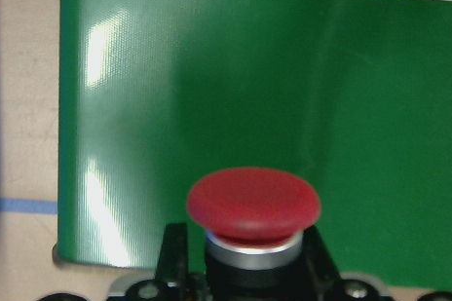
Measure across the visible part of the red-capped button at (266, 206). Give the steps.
Actual span ≈ 4.2 cm
Endpoints: (187, 206), (320, 206)
Span in the image = 320 − 187 = 133 px
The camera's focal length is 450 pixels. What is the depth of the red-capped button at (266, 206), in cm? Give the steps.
Distance = focal length × actual span ÷ span in the image = 450 × 4.2 ÷ 133 = 14.2 cm
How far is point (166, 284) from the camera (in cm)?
11.7
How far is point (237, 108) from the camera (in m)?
0.223
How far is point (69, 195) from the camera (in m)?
0.232
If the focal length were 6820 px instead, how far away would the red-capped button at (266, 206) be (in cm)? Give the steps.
Distance = focal length × actual span ÷ span in the image = 6820 × 4.2 ÷ 133 = 215.4 cm
